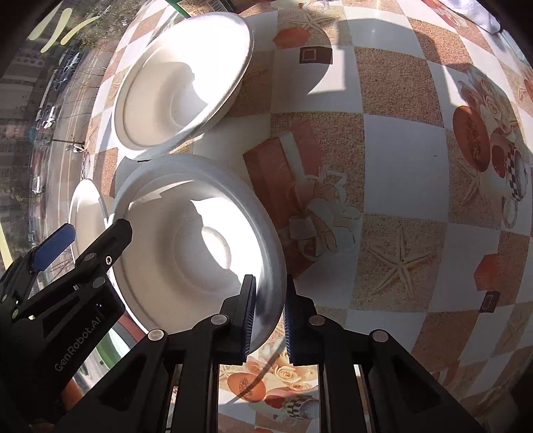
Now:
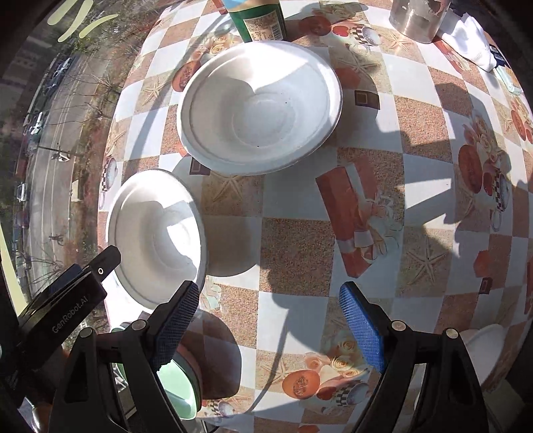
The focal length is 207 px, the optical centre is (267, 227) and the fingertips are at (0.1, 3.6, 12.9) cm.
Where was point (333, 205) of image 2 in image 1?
[263, 186]
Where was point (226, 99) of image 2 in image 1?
[166, 84]
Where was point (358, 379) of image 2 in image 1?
[309, 395]
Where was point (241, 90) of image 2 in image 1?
[181, 72]
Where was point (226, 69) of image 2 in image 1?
[161, 55]
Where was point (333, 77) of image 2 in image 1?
[247, 32]
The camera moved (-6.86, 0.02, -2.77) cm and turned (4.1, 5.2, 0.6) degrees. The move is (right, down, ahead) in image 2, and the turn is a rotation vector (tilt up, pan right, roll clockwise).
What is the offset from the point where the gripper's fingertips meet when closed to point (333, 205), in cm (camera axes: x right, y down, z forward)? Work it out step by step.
In image 1: (263, 186)
Lens distortion: small
With the camera's turn undone = (263, 186) rotated by (-4.1, -5.2, -0.6) degrees = (244, 201)
Shift in x = 244 - 333 = -89 px
Pixels from centre = 244 - 267 = -23 px
Depth = (focal length × move right - pixels from centre × move ahead) / shift = (207 × (-6.86) - (-23) × (-2.77)) / (-89) = (-1420.02 - 63.71) / (-89) = -1483.73 / (-89) = 16.7 cm
Right of the camera ≈ 5.5 cm
Down from the camera ≈ -1.8 cm
From the fingertips = (right, down, depth) - fingertips = (5.5, -1.8, 16.7) - (0.1, 3.6, 12.9) = (5.4, -5.4, 3.8) cm
Between the fingers? no
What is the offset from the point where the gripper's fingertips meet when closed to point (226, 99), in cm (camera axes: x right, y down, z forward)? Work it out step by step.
In image 1: (166, 84)
Lens distortion: too large to triangulate
Depth by eye ≈ 16.4 cm
Right of the camera ≈ -3.8 cm
Down from the camera ≈ -11.9 cm
From the fingertips = (right, down, depth) - fingertips = (-3.8, -11.9, 16.4) - (0.1, 3.6, 12.9) = (-3.9, -15.5, 3.5) cm
Between the fingers? no
